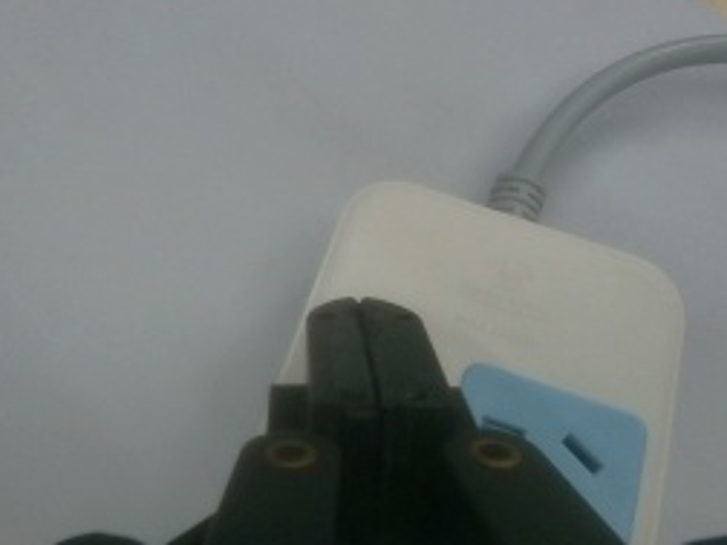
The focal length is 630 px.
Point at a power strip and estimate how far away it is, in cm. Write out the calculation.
Pixel: (552, 312)
Endpoints: (359, 195), (671, 428)
Apparent size = √((671 − 359)² + (428 − 195)²) = 389 px
True size ≈ 7.3 cm
Distance = focal length × true size / apparent size = 630 × 7.3 / 389 = 11.8 cm
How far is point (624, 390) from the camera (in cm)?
11.5
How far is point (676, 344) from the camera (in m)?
0.119
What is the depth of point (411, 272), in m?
0.122
